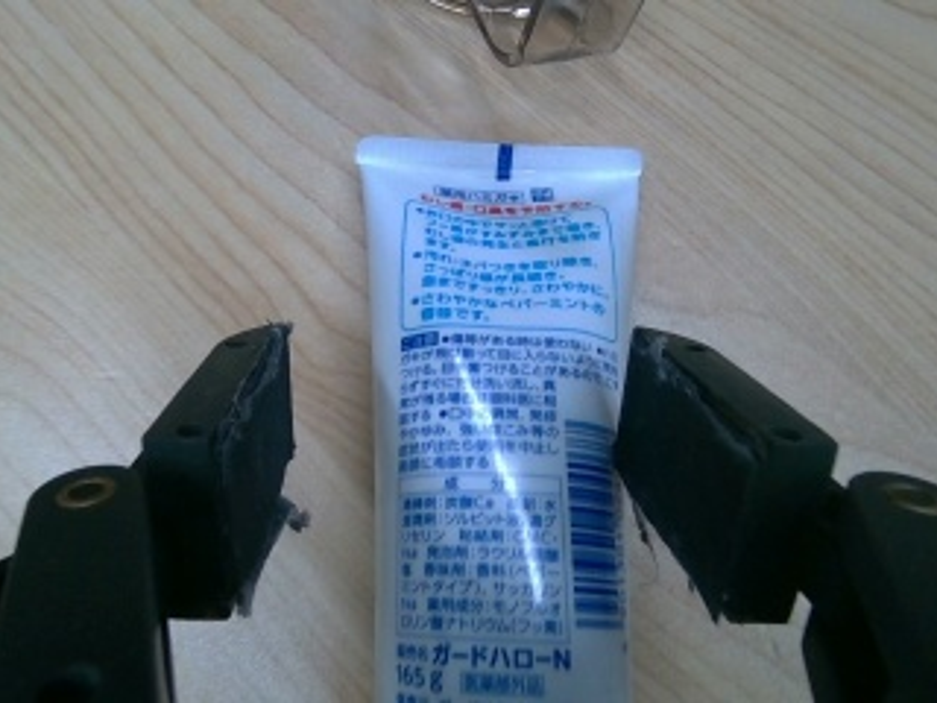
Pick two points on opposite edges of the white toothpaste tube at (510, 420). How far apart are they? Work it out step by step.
Real span ≈ 4.0 cm
Endpoints: (379, 420), (616, 420)
Span in pixels = 616 - 379 = 237 px
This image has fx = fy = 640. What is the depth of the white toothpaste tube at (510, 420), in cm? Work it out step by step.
Distance = focal length × real span / span in pixels = 640 × 4.0 / 237 = 10.8 cm
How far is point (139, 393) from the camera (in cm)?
13.6
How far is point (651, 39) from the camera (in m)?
0.15
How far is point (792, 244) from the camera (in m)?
0.14
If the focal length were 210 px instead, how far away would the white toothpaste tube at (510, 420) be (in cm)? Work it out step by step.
Distance = focal length × real span / span in pixels = 210 × 4.0 / 237 = 3.5 cm
